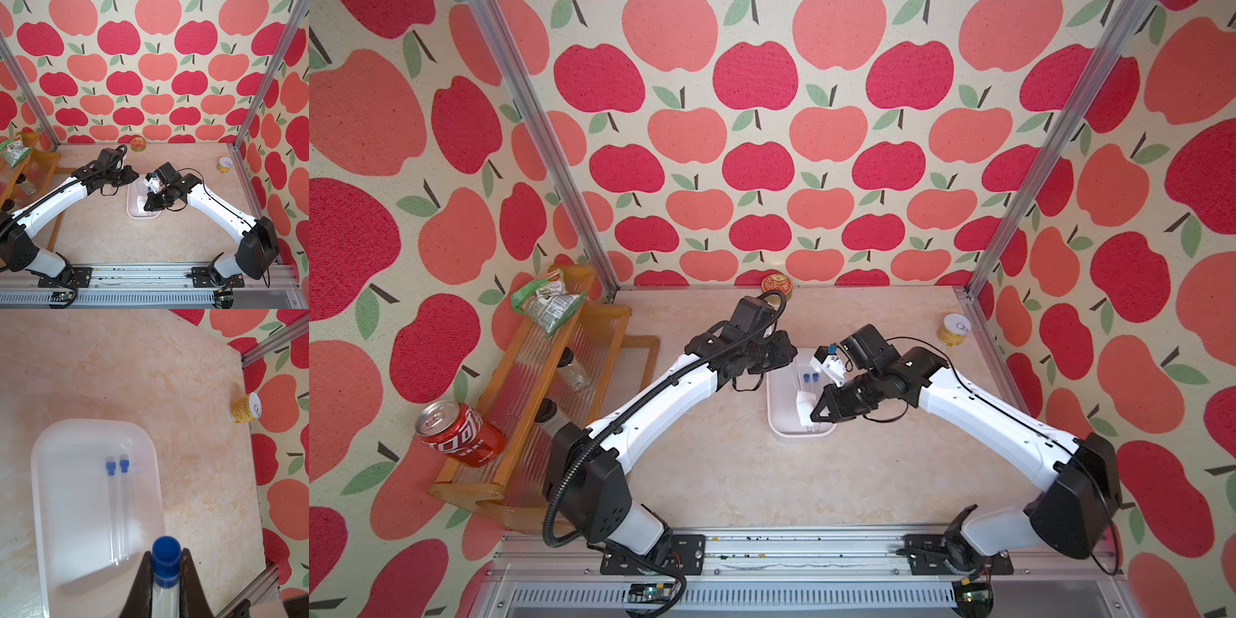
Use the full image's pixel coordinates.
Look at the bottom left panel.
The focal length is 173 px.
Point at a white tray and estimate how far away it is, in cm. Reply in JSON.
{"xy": [35, 474], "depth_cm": 18.4}
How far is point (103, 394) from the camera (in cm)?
30.6
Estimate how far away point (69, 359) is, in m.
0.278
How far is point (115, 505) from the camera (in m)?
0.295
